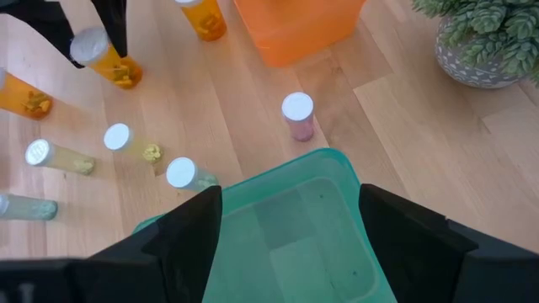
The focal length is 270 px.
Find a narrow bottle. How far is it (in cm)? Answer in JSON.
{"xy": [94, 53], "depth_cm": 28.6}
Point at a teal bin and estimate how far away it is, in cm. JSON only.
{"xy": [295, 253], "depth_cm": 25.4}
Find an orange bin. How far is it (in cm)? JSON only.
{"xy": [295, 26], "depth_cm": 25.4}
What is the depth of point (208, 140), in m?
0.305
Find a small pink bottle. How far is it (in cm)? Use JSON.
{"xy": [298, 105], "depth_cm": 23.0}
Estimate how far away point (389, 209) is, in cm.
8.4
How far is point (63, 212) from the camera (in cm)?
31.1
